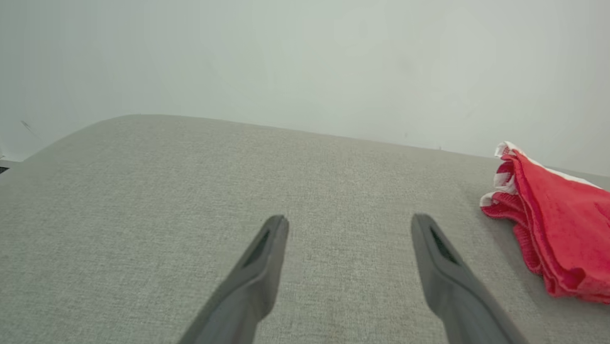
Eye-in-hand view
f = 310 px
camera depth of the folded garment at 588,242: 0.202 m
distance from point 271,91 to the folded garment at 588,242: 0.602 m
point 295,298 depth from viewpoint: 0.199 m
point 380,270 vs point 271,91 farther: Point 271,91
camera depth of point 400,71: 0.633 m
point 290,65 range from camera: 0.651 m
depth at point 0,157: 0.862 m
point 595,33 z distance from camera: 0.554 m
